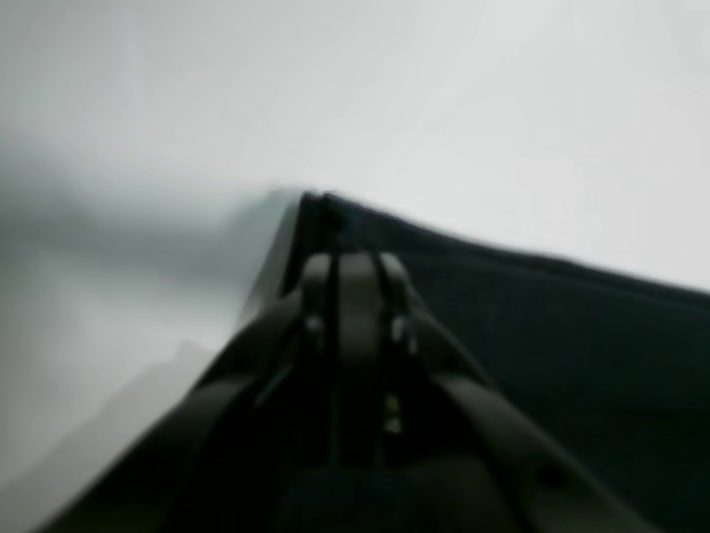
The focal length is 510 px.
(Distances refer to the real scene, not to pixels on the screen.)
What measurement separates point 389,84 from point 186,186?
0.109 metres

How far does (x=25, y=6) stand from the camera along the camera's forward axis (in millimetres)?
227

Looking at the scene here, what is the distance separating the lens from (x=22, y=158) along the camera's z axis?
214mm

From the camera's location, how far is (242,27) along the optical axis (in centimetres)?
24.3

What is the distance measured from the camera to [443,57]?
0.258 meters

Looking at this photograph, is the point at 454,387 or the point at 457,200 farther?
the point at 457,200

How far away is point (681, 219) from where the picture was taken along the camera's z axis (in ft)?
0.864

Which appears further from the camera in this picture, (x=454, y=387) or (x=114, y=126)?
(x=114, y=126)

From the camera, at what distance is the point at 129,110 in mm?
226

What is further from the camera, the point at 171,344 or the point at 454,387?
the point at 171,344

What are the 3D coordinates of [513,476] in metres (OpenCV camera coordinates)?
(0.020, 0.026, 0.062)

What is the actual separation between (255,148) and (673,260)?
0.702 feet

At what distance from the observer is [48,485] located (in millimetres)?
192

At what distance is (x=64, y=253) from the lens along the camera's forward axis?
21.0cm

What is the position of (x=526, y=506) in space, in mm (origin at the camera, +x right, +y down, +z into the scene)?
(20, 28, 57)

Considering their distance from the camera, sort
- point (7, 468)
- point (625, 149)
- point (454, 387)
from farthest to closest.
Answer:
point (625, 149) → point (7, 468) → point (454, 387)

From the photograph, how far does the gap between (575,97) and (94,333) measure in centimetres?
25.7

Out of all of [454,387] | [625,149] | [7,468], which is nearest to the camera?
[454,387]

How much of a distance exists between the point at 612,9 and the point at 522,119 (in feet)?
0.290

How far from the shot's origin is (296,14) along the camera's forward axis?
0.249 m

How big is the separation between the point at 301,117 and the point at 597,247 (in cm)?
15.8

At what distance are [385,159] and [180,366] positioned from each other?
0.132 metres

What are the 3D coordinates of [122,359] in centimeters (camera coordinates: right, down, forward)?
(-9.6, 3.9, 20.5)
